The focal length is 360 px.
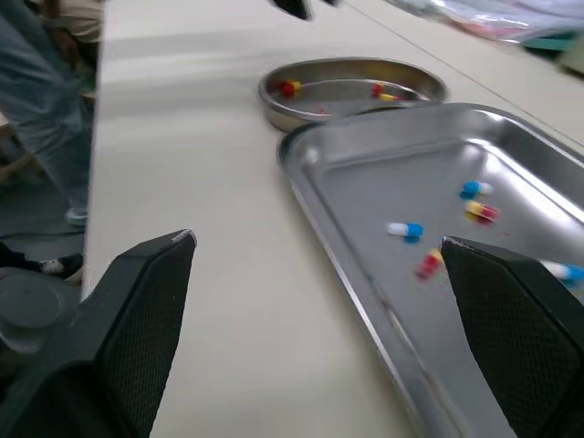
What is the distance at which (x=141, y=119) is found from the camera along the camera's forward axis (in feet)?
0.99

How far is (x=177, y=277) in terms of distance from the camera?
85 mm

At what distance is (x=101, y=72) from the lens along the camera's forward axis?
1.206 feet

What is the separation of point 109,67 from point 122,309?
39.8cm

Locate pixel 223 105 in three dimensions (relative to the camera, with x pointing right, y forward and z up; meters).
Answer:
(-0.062, 0.320, 0.104)

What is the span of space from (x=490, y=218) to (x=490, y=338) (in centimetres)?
17.7

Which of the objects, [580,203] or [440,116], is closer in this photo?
[580,203]

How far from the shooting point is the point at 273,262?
7.65 inches

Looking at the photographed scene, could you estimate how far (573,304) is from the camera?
6.3 cm

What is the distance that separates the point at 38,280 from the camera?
34.9 cm

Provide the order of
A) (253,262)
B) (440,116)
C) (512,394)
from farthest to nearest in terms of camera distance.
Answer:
(440,116), (253,262), (512,394)

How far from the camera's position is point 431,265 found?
19.9 cm

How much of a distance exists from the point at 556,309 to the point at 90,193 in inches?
9.92

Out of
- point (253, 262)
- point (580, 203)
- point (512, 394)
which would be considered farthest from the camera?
point (580, 203)

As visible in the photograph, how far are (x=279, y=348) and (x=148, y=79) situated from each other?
314 millimetres

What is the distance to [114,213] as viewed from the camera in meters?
0.22

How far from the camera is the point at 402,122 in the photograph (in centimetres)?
28.1

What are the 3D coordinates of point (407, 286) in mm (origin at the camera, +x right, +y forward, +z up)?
(61, 188, -34)

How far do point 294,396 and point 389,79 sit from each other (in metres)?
0.33

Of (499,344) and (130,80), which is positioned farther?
(130,80)

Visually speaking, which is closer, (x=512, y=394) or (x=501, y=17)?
(x=512, y=394)

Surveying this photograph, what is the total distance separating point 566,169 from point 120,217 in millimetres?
306

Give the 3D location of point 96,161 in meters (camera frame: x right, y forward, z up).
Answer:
(-0.143, 0.260, 0.043)
